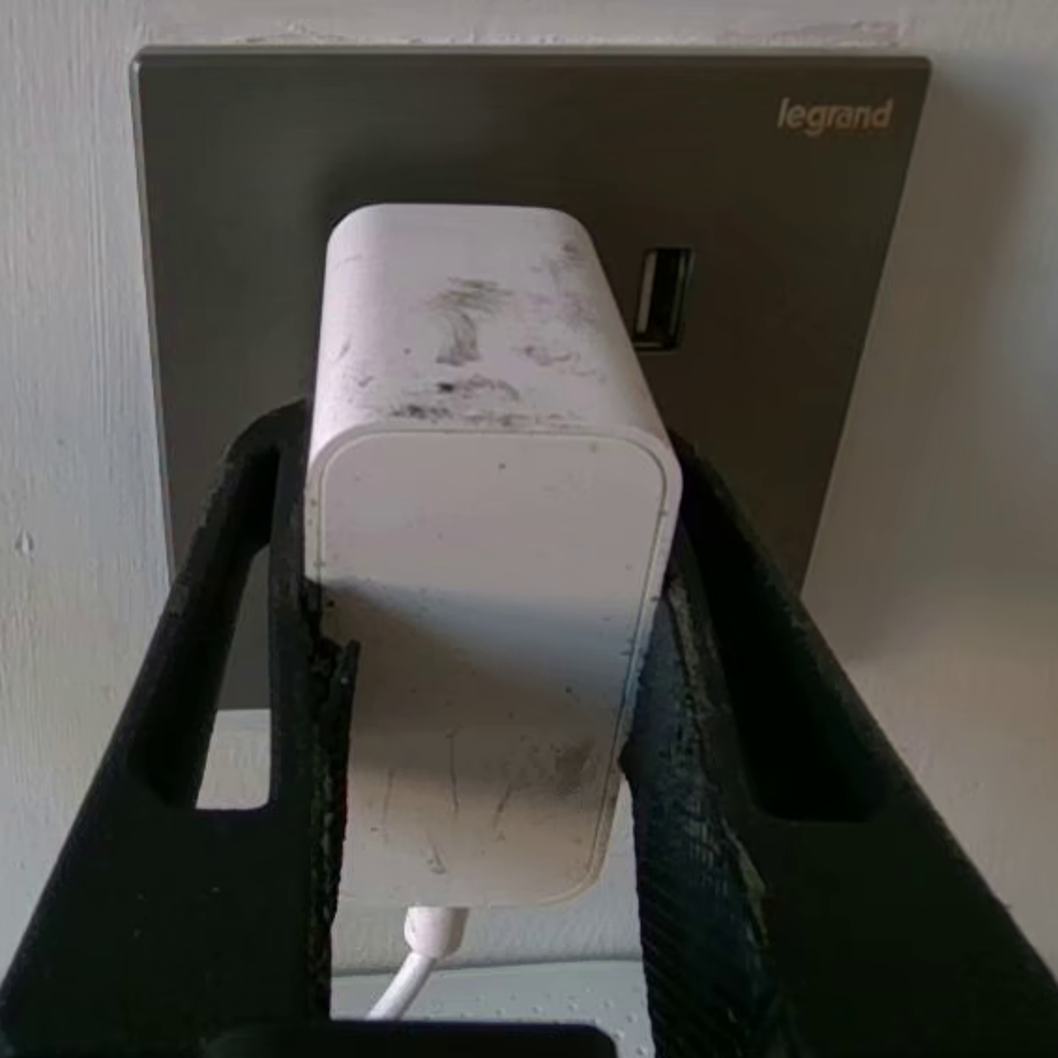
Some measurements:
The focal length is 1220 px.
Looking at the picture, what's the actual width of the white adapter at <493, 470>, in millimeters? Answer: 29 mm or so.
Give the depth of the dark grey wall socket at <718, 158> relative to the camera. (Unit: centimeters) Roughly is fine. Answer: 13 cm or so.
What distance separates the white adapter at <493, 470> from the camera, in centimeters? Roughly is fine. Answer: About 9 cm from the camera.
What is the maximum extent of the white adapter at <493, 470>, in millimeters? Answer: Looks like 70 mm.
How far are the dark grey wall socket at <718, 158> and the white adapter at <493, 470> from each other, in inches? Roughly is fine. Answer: About 2 in, straight-line.
